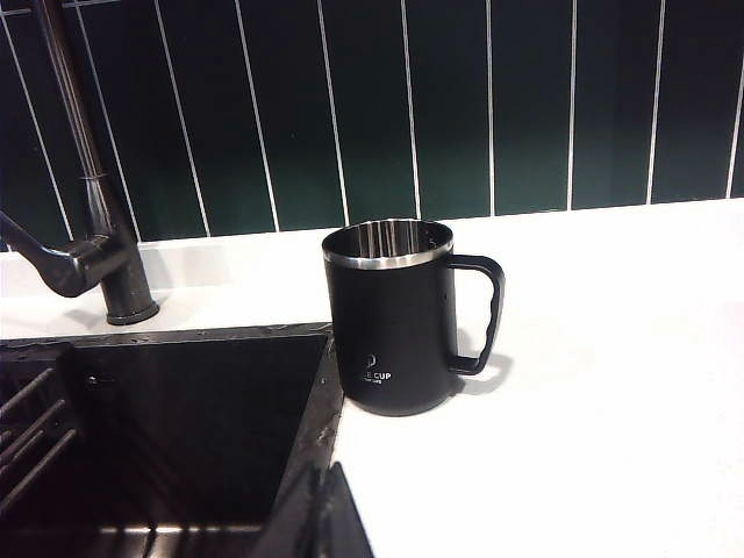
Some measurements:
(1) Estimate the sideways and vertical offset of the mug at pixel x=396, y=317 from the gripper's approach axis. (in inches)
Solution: Right 0.6 in; down 4.2 in.
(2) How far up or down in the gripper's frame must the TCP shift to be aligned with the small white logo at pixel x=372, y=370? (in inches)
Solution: Down 5.5 in.
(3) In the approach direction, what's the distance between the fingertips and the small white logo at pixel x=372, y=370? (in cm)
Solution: 18.9 cm.
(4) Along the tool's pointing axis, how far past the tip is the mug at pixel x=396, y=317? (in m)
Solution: 0.197 m.
